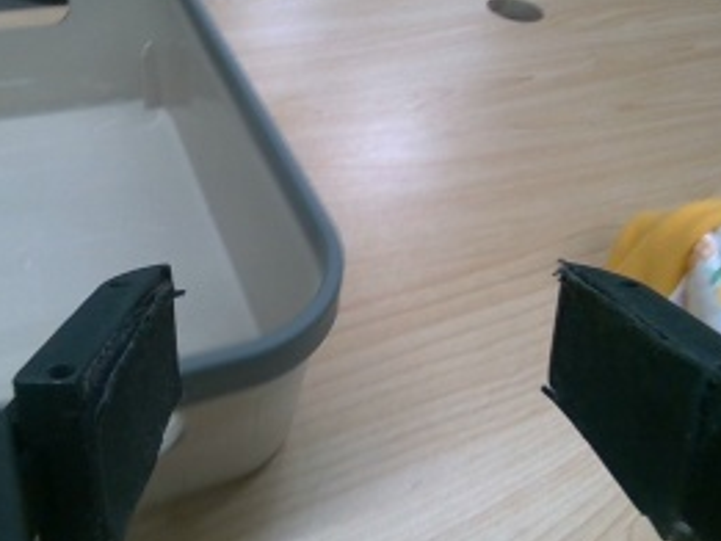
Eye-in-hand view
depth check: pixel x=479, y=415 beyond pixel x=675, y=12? no
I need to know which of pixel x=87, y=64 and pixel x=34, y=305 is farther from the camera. pixel x=87, y=64
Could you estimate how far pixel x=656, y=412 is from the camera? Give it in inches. 3.1
